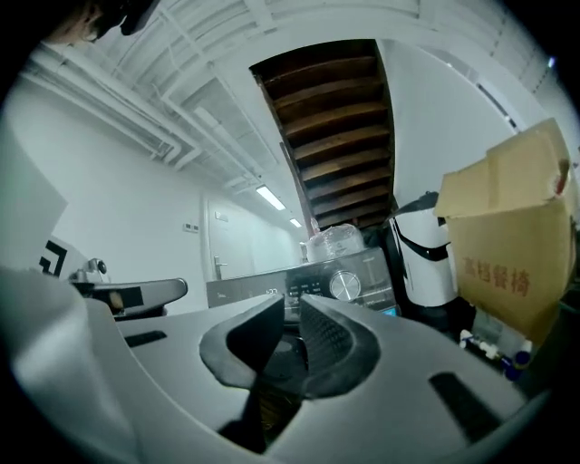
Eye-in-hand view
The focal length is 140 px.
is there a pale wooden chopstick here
No.
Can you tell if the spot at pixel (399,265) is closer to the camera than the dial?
No.
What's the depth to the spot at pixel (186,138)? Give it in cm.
104.1
